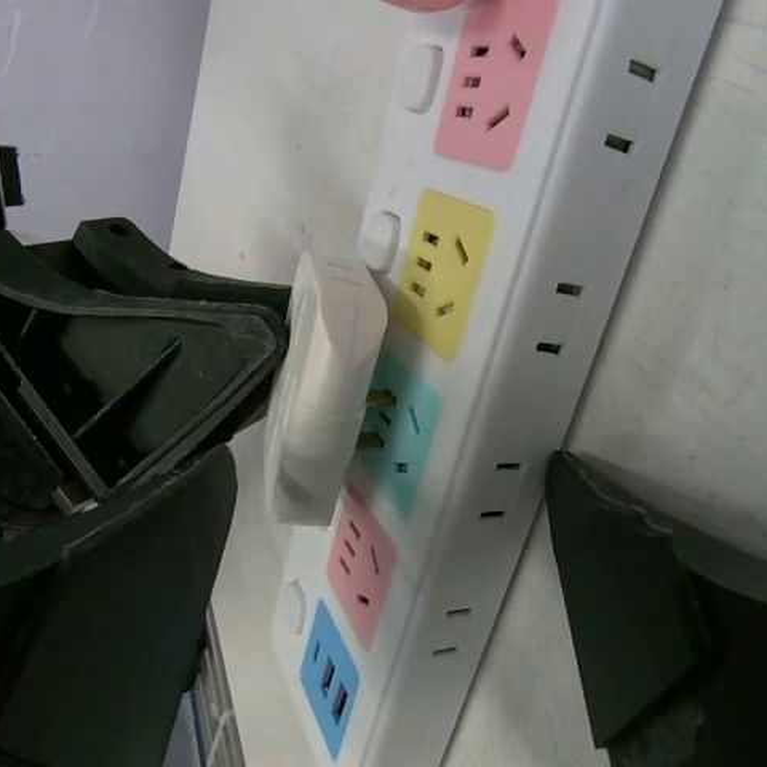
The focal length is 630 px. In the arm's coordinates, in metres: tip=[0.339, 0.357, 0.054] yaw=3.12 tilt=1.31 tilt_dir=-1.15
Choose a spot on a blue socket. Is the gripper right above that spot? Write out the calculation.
Blue socket: at (405, 429)
Spot straight below the gripper: (408, 463)
Error right in the image ~ -0.001 m
Error up in the image ~ 0.009 m
Image right, in the arm's axes = (cos(yaw), sin(yaw)) = (cos(3.12), sin(3.12)) = (-1.000, 0.022)
Image up, in the arm's axes = (-sin(yaw), cos(yaw)) = (-0.022, -1.000)
Move = error right * image right + error up * image up = -0.001 * (-1.000, 0.022) + 0.009 * (-0.022, -1.000) = (0.001, -0.009) m
Target = tip + move = (0.339, 0.357) + (0.001, -0.009) = (0.340, 0.348) m
Distance to move = sqrt(0.001**2 + (-0.009)**2) = 0.009 m
Lined up (within 0.02 m)? 0.009 < 0.02, so yes
